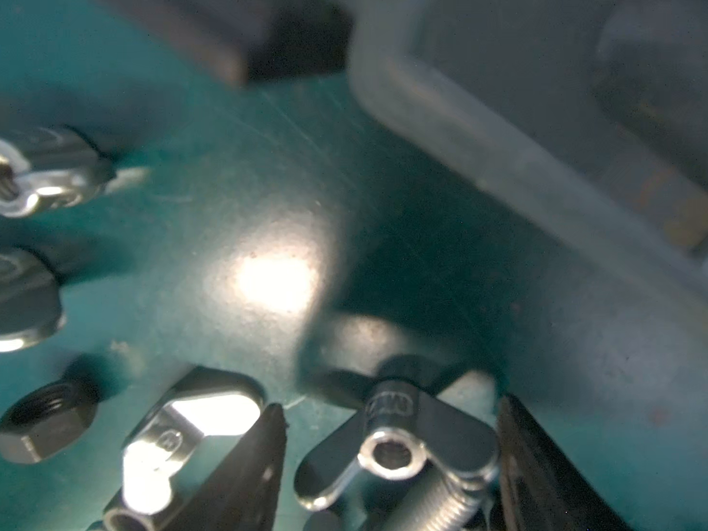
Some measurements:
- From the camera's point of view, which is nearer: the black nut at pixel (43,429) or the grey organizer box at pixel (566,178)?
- The grey organizer box
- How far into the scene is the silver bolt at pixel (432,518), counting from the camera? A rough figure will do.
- 0.10 metres
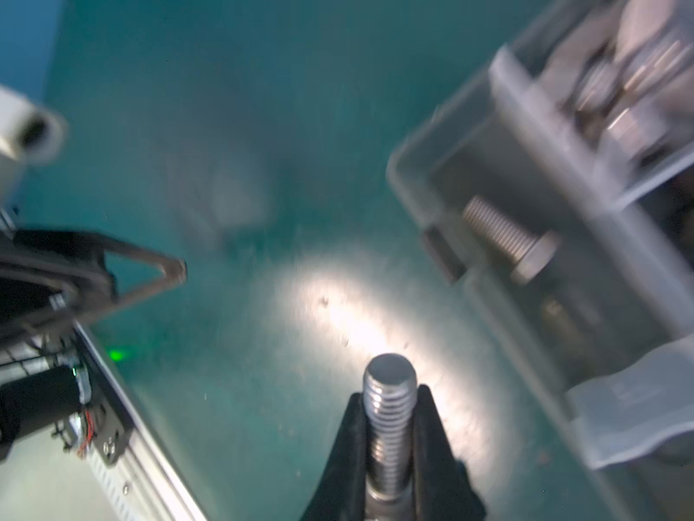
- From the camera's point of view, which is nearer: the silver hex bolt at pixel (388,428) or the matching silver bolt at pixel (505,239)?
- The silver hex bolt
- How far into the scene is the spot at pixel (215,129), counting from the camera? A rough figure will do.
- 0.27 metres
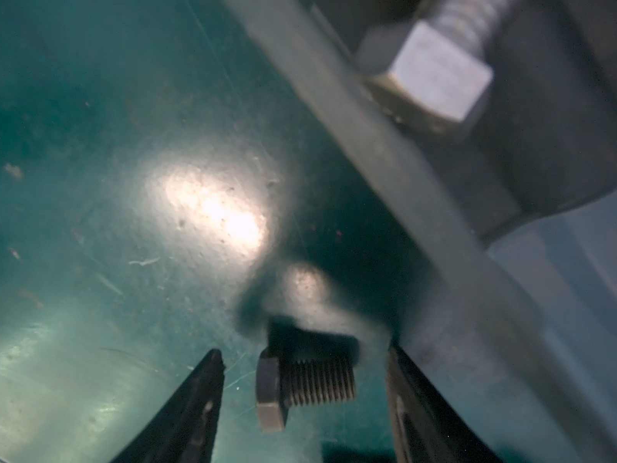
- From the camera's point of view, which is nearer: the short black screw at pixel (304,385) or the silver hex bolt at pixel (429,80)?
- The silver hex bolt
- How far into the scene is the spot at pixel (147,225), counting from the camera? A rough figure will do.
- 0.09 metres
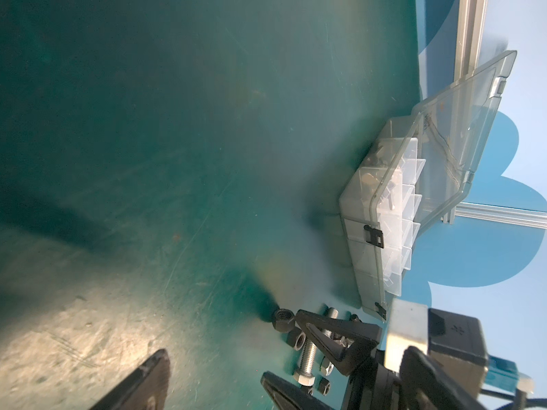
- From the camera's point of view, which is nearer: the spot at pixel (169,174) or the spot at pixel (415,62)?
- The spot at pixel (169,174)
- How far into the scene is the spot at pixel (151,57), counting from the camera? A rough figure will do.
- 0.11 metres
